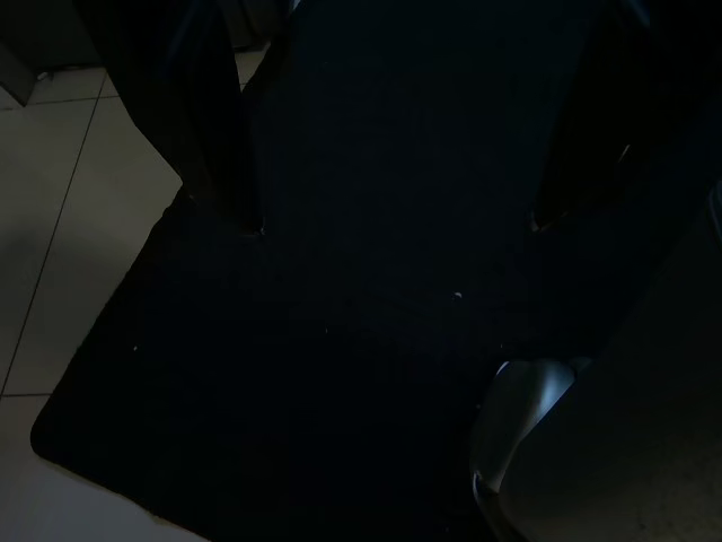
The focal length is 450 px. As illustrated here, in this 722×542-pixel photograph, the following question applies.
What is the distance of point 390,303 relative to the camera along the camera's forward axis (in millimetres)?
646

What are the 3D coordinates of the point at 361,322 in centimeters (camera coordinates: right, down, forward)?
(0.1, 6.2, 63.9)

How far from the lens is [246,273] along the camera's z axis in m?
0.690

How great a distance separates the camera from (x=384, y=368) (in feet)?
2.002

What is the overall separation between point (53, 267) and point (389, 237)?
703 millimetres

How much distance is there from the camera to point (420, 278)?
65.5 cm

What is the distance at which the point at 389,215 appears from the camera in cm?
70.3

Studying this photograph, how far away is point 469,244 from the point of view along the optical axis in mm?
668

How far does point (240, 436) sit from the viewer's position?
23.75 inches

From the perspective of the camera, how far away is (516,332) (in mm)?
607

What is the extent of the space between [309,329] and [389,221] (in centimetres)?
20.7

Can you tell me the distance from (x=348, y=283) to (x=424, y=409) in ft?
0.686

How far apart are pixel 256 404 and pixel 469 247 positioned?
0.381m

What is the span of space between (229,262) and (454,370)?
0.379 meters

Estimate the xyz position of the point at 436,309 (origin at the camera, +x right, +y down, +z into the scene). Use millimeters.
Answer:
(106, 44, 633)

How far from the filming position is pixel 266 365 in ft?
2.077

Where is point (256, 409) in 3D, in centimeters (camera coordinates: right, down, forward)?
(-14.4, 18.0, 61.3)

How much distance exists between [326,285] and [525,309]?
11.26 inches
